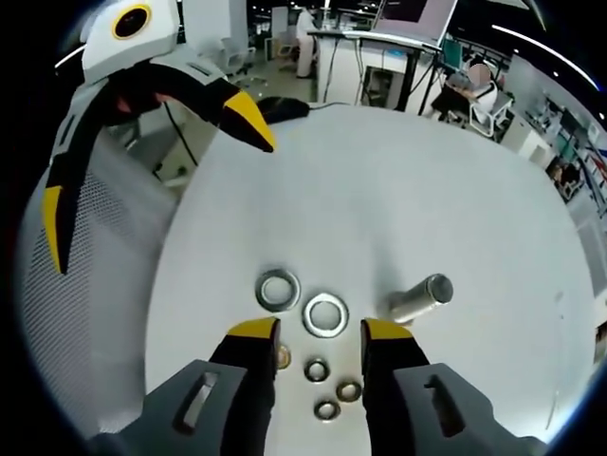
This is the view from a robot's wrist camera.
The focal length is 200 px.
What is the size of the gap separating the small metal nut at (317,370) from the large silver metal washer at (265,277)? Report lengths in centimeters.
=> About 4 centimetres
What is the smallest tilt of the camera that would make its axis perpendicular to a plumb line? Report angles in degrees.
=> About 57°
